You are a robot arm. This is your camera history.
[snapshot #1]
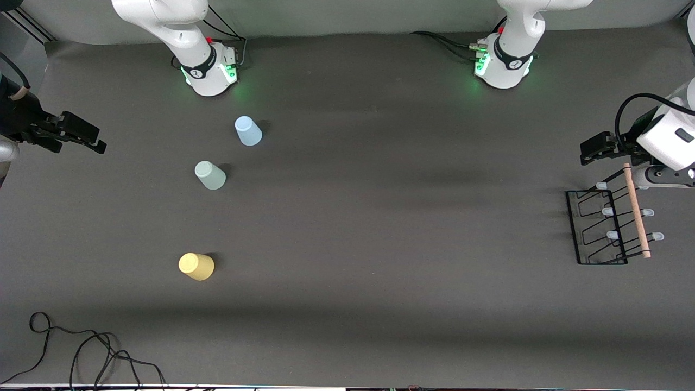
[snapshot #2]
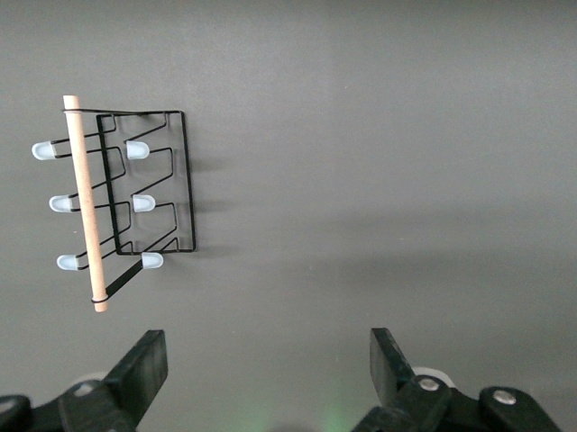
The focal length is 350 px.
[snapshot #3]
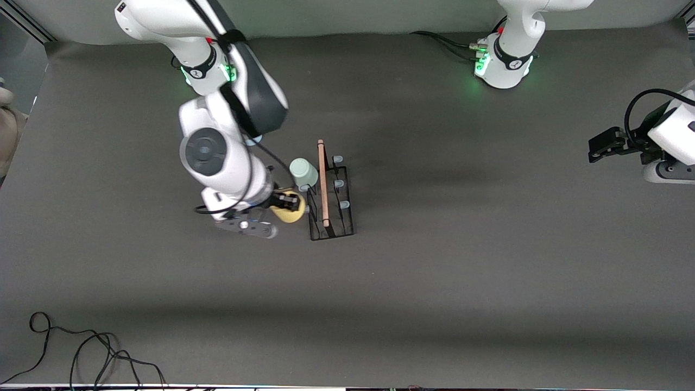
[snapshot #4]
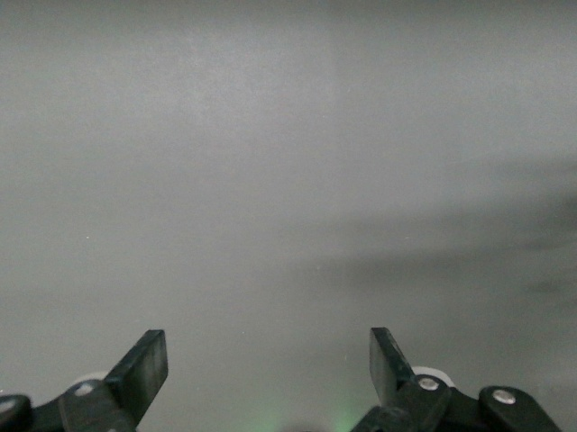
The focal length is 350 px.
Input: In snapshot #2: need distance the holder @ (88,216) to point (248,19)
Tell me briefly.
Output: Approximately 34.9 cm.
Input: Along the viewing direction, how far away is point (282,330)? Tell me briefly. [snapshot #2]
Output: I'd estimate 61.9 cm.
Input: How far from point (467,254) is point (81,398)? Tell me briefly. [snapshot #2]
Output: About 59.7 cm apart.
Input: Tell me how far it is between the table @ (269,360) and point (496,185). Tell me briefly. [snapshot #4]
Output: Somewhere around 49.6 cm.
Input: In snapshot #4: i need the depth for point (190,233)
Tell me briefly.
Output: Around 59.2 cm.
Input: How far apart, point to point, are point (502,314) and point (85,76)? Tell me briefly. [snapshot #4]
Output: roughly 80.1 cm
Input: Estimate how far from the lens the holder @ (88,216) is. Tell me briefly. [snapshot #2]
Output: 39.8 cm.
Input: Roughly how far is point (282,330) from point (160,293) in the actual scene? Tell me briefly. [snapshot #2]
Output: It's about 22.4 cm.
